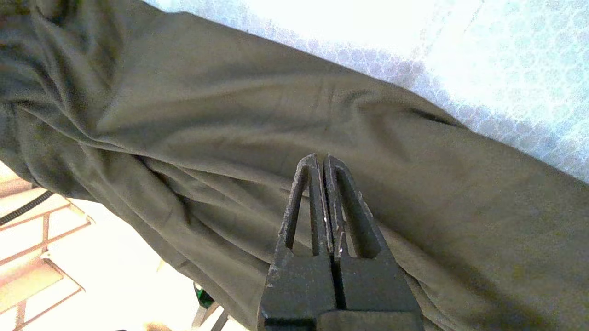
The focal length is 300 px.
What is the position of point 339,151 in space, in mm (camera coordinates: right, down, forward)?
(22, -8, 148)

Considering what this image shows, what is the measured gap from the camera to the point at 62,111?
22.3 cm

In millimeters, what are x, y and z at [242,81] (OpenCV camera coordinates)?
(-28, -48, 162)

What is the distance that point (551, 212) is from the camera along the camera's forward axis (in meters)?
0.118

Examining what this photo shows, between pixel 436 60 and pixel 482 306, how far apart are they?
4.63 inches

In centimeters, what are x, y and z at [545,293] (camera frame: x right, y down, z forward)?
(10.6, 5.3, 12.4)

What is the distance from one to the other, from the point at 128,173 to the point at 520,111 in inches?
9.67

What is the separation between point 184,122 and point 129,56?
0.194 ft

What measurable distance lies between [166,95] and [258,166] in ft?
0.246

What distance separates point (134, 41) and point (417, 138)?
0.183m

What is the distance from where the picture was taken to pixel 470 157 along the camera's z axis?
123 mm

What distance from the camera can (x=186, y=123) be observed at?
18.7 centimetres

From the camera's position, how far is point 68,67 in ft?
0.703

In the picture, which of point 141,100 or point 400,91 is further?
point 141,100

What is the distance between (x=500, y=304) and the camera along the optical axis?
0.133 m

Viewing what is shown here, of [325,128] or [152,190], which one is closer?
[325,128]

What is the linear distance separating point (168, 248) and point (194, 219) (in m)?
0.049

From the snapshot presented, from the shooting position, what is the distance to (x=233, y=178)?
0.181m

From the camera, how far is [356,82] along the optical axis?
14.0 cm

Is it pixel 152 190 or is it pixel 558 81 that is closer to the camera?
pixel 558 81

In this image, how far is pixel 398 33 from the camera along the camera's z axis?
14.8 cm
